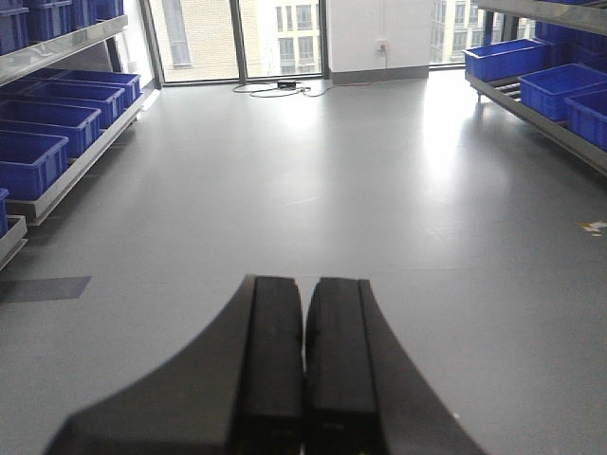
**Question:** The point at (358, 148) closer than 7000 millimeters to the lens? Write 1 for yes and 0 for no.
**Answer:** 1

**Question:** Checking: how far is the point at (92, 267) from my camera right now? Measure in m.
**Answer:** 1.773 meters

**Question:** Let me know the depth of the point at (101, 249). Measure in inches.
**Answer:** 75.1 inches

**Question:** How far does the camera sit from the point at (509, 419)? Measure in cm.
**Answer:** 110.1 centimeters

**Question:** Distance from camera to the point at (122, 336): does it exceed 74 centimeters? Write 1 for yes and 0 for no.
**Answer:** 1

